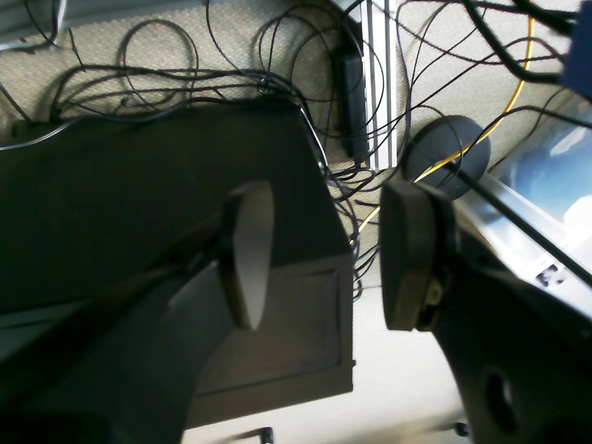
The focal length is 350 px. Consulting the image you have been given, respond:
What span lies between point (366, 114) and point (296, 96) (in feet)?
0.323

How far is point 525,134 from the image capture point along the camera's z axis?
52.1 cm

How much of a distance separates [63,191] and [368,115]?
36.3cm

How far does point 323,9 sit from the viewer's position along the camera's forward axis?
0.408m

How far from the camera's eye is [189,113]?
1.481ft

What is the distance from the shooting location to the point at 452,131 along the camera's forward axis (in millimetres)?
506

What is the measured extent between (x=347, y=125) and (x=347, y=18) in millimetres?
131

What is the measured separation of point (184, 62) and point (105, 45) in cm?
8.2

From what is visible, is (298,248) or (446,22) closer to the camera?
(298,248)

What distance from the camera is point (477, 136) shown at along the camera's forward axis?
1.691ft

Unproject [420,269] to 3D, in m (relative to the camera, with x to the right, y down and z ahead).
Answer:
(0.031, 0.012, 0.082)

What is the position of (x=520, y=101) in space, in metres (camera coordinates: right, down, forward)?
(0.341, -0.183, 0.490)

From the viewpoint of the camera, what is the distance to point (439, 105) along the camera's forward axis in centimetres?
48.4

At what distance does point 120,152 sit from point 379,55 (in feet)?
1.074

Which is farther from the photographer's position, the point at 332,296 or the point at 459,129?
the point at 459,129

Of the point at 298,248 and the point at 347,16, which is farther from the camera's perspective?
the point at 347,16

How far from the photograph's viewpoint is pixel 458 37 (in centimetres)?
43.8

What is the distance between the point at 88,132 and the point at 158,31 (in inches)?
5.61

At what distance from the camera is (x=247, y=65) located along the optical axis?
0.437 meters

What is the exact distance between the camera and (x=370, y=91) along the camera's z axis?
458 millimetres

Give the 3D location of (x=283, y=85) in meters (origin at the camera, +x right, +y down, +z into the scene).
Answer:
(-0.015, -0.176, 0.452)
